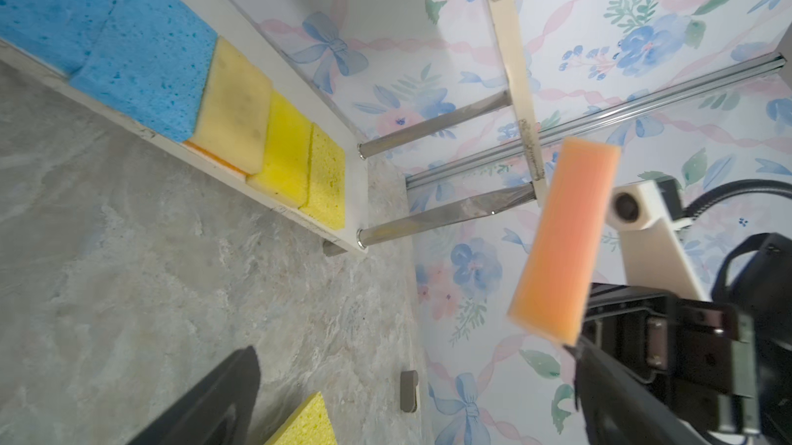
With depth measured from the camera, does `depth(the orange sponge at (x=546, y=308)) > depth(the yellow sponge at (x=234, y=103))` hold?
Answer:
No
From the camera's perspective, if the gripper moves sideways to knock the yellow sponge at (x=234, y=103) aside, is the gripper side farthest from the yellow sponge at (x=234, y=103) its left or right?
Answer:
Right
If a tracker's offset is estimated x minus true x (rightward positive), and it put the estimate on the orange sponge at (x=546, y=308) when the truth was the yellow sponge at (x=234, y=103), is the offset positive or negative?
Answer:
Positive
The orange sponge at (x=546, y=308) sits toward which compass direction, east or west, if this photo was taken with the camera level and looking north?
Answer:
East
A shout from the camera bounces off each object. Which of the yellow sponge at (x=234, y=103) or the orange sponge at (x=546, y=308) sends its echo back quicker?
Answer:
The orange sponge
